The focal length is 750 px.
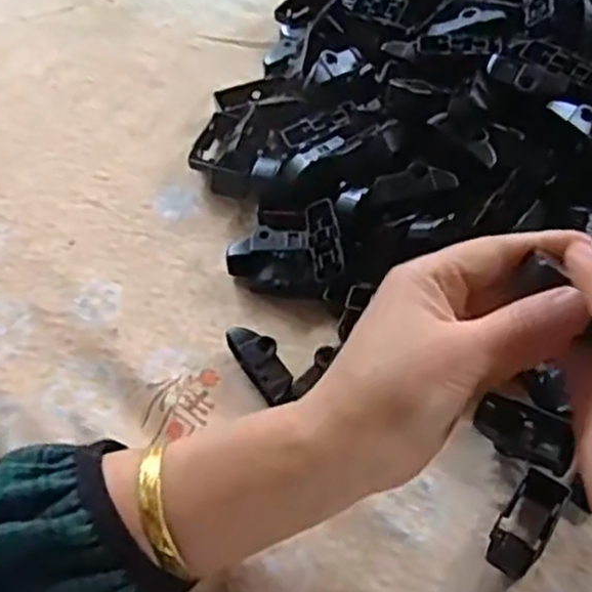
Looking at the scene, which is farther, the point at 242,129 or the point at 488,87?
the point at 242,129

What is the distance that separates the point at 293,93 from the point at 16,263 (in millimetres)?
188

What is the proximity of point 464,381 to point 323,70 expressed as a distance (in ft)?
0.840

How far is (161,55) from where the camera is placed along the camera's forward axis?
0.551 m

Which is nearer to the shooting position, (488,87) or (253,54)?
(488,87)

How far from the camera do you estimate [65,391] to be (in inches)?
15.26

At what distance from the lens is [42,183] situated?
0.477m

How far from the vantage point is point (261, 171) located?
0.439 metres

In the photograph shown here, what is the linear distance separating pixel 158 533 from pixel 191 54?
1.239 feet

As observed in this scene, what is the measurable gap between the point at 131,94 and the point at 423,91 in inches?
8.48

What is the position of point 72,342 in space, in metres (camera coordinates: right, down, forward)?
(-0.114, 0.024, 0.403)

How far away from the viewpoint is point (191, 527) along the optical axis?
0.892ft

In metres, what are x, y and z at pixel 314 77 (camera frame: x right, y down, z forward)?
(0.012, -0.131, 0.452)

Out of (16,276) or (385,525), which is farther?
(16,276)

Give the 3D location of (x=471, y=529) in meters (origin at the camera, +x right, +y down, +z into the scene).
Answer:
(0.079, 0.105, 0.330)

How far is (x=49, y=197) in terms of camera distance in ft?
1.542

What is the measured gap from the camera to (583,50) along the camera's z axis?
1.319 feet

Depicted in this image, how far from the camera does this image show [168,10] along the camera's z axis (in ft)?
1.933

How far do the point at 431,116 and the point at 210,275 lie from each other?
5.95 inches

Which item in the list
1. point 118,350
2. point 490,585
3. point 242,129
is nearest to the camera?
point 490,585

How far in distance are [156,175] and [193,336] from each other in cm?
12.3

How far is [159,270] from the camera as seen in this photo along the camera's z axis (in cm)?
43.2

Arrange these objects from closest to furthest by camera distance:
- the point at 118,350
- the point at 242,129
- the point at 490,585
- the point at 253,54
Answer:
the point at 490,585, the point at 118,350, the point at 242,129, the point at 253,54
